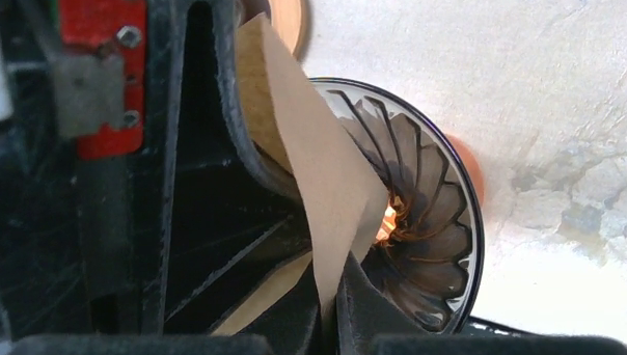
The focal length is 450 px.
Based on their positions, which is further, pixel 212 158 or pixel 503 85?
pixel 503 85

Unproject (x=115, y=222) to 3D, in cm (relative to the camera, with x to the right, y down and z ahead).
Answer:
(-2.8, 0.7, 6.6)

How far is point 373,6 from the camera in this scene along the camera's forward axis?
344mm

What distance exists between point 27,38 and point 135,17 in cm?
1.1

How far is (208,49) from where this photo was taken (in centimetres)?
6.8

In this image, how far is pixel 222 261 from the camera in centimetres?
11.8

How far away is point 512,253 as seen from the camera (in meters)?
0.309

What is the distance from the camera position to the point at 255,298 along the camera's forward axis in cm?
13.1

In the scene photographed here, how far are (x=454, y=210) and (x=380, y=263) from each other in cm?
6.3

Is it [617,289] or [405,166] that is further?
[617,289]

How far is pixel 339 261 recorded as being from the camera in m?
0.122

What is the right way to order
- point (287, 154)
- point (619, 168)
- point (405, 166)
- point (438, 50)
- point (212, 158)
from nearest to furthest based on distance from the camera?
point (212, 158) → point (287, 154) → point (405, 166) → point (619, 168) → point (438, 50)

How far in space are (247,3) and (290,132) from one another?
28.8cm

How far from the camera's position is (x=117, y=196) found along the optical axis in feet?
0.209

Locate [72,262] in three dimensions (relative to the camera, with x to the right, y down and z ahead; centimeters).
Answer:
(-3.3, 1.2, 6.2)

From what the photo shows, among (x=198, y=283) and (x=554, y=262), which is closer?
(x=198, y=283)

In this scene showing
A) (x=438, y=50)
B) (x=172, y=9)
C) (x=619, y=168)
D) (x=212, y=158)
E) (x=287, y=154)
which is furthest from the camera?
(x=438, y=50)

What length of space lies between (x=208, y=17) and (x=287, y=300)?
0.060 meters

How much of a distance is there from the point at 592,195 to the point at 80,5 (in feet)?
1.052

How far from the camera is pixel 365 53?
13.70 inches

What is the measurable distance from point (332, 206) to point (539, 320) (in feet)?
0.837

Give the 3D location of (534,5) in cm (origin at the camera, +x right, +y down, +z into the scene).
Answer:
(14.8, -11.5, 30.1)

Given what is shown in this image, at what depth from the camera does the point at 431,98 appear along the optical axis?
329 mm
